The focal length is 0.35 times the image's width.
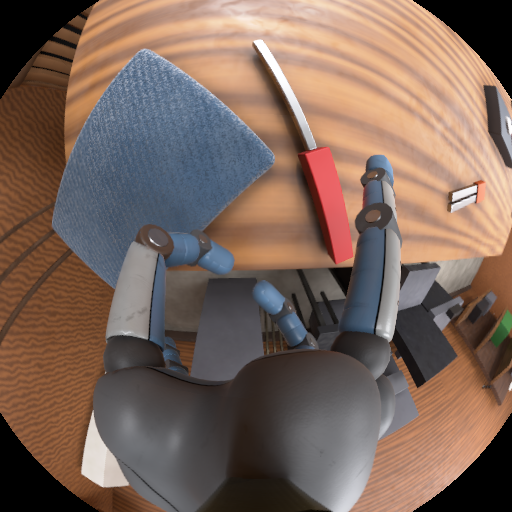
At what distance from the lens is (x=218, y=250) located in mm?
131

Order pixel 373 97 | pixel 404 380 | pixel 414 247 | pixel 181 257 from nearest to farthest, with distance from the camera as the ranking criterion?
pixel 181 257, pixel 373 97, pixel 414 247, pixel 404 380

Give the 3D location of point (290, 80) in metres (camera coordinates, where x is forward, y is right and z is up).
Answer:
(0.124, 0.037, 0.186)

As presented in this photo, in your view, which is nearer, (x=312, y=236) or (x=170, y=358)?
(x=170, y=358)

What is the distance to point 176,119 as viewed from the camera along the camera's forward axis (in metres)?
0.125

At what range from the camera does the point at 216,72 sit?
0.378 ft

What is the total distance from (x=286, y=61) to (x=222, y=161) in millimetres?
142

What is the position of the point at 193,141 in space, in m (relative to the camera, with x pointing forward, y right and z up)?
(0.139, -0.059, 0.107)

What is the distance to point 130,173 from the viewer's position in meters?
0.145

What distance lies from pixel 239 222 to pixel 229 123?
11.1 centimetres

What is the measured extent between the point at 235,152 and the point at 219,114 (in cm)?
4.2

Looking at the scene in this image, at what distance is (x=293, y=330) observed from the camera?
149 millimetres

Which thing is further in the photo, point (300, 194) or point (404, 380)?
point (404, 380)

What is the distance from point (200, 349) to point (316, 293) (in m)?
1.047

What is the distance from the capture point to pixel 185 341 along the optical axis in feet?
5.202

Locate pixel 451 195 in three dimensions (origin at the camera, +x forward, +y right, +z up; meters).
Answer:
(0.182, 0.370, 0.115)

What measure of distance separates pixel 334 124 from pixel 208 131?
137mm

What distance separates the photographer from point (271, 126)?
154mm

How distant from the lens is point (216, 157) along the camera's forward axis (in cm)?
15.0

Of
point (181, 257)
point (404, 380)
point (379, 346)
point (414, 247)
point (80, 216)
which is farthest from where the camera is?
point (404, 380)

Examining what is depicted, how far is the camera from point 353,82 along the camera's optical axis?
0.119 metres

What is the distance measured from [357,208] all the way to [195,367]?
0.877 metres

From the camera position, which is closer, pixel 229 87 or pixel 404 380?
pixel 229 87
